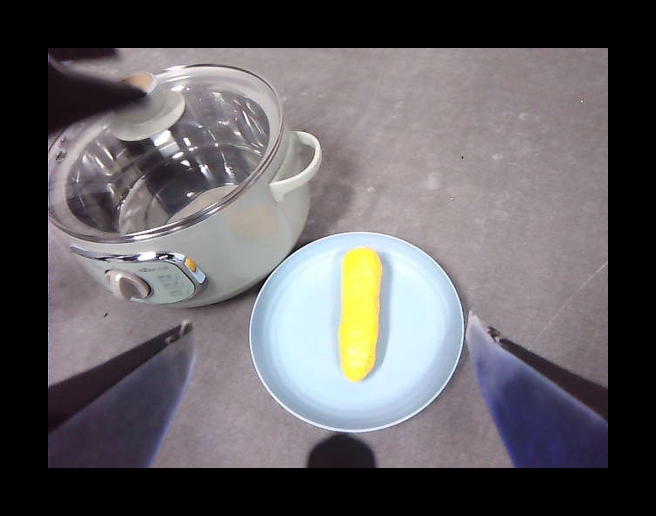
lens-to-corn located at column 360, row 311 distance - 0.358 metres.
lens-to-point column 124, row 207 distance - 0.434 metres.
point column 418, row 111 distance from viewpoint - 0.556 metres.
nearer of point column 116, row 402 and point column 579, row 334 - Point column 116, row 402.
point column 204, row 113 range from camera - 0.441 metres.
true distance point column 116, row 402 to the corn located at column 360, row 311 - 0.282 metres.
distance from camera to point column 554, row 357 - 0.348 metres.
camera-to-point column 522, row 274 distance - 0.396 metres.
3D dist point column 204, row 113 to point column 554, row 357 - 0.430 metres.
